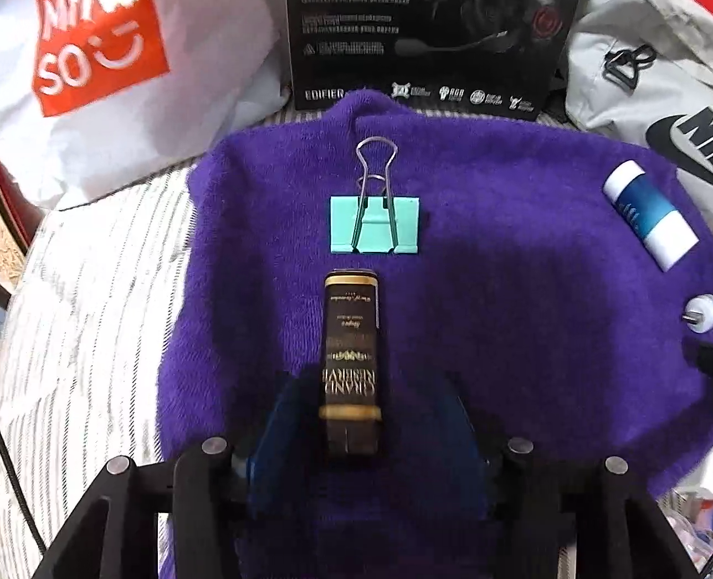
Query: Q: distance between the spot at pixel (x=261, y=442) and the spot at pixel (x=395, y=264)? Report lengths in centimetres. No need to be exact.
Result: Roughly 10 centimetres
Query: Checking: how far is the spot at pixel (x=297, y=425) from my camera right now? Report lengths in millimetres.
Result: Roughly 94 millimetres
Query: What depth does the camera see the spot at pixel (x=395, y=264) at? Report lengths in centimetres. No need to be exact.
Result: Roughly 16 centimetres
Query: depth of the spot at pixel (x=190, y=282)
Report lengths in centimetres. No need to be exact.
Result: Roughly 12 centimetres
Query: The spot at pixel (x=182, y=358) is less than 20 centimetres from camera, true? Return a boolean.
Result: True
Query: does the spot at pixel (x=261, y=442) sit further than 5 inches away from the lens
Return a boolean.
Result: False
